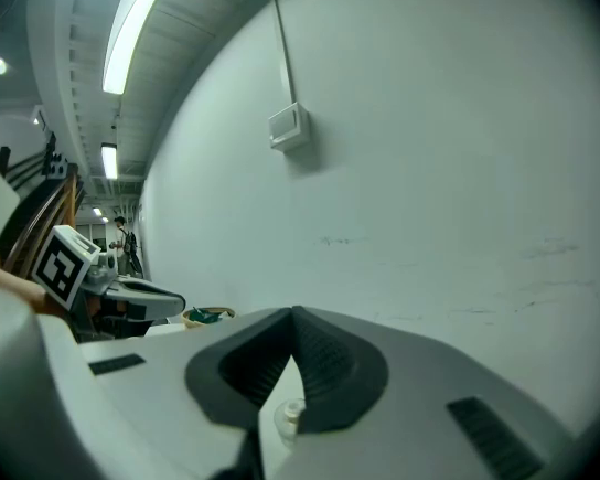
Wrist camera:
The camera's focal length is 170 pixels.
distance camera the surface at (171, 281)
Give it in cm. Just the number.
117.4
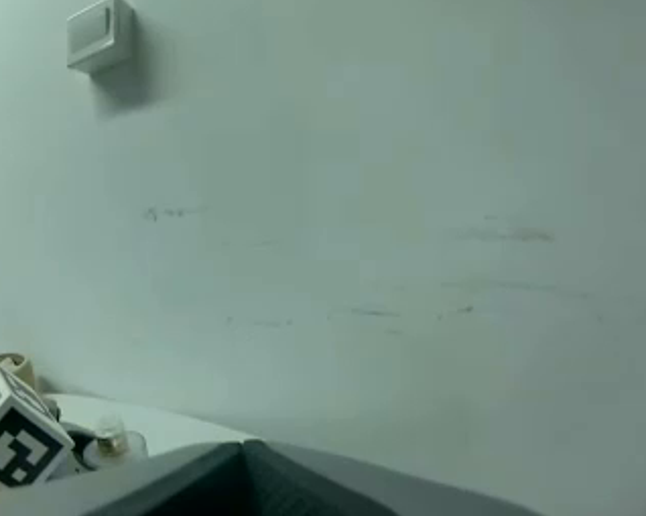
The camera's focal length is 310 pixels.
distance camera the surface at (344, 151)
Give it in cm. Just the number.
34.2
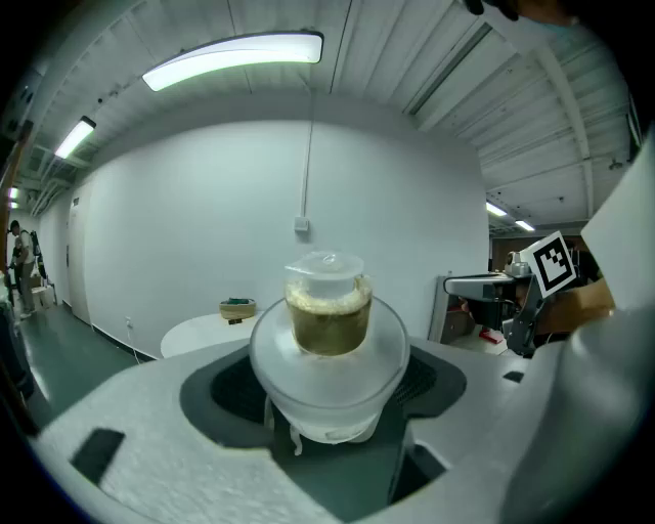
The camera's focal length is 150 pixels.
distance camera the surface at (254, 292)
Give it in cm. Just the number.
97.7
